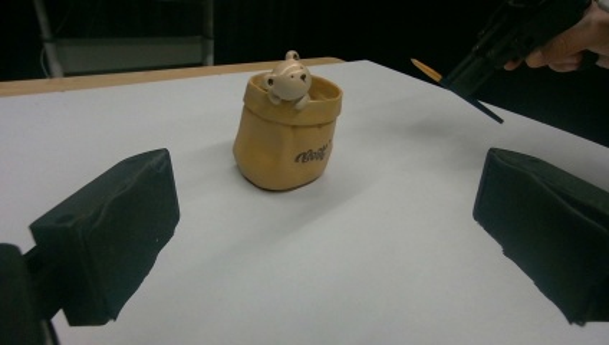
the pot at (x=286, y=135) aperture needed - 0.08 meters
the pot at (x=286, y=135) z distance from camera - 0.23 meters
